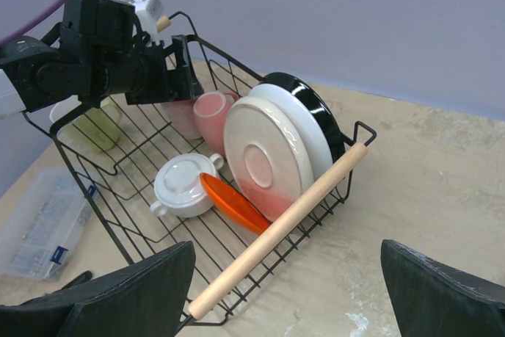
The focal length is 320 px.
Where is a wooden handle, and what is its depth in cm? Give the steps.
Pixel: (240, 267)
Opposite edges: (192, 315), (364, 146)
Span in pixels = √((364 - 192)² + (315 - 146)²) = 241 px
Actual span ≈ 24.8 cm
Distance = focal length · actual span / span in pixels = 320 · 24.8 / 241 = 32.9 cm
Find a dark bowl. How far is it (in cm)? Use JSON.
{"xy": [279, 79], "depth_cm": 44.9}
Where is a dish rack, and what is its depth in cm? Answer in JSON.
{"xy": [121, 168], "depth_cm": 65.5}
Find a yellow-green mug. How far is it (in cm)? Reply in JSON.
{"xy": [93, 131], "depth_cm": 61.9}
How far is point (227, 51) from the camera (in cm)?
77.6
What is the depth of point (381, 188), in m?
0.55
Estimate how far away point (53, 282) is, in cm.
55.0
